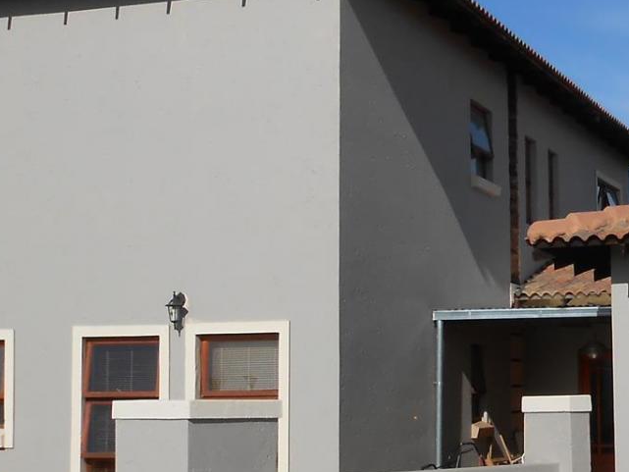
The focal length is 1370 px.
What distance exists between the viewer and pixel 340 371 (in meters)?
12.8

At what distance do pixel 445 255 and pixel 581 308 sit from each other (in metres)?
1.66

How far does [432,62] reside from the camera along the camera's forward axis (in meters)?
15.2

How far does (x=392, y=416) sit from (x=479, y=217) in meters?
3.59

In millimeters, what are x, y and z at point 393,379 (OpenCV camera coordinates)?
(805, 1460, 13961)

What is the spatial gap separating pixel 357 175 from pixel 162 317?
239 centimetres

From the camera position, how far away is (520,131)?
18.2 meters

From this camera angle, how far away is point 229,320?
1339cm

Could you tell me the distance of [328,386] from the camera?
12773 millimetres

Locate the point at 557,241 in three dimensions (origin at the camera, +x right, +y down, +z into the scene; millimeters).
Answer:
(2270, 53, 12633)

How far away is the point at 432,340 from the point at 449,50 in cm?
340

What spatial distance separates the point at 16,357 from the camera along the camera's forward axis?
14.4m

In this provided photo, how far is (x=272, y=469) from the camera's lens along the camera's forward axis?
8733 millimetres

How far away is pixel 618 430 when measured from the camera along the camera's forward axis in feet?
41.2

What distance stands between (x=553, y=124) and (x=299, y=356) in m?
8.13

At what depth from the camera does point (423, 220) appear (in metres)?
14.8

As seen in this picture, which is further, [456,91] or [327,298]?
[456,91]

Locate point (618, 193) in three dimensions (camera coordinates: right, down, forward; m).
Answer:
(5.27, -0.74, 23.34)

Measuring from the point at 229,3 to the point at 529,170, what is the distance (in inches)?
249
